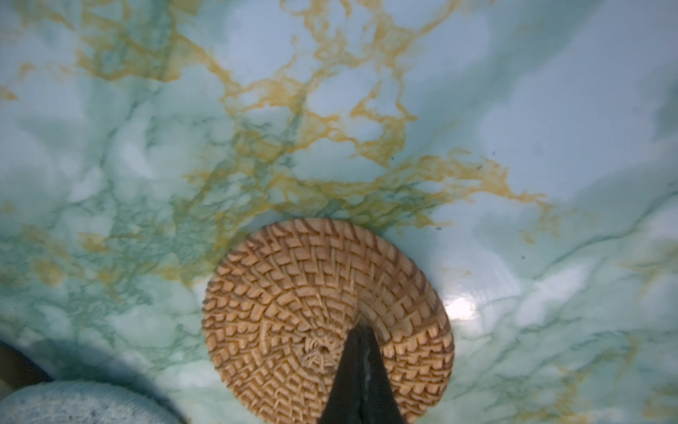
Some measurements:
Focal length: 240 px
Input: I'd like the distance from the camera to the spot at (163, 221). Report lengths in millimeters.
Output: 97 millimeters.
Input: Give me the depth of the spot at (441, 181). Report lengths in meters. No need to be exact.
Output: 0.08 meters.
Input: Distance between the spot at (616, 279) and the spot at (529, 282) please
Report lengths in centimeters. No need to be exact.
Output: 3 centimeters.
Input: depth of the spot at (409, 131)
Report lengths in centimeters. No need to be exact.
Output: 8 centimeters.
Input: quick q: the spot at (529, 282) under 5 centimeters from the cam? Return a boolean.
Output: False
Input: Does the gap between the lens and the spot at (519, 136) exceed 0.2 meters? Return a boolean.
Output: False
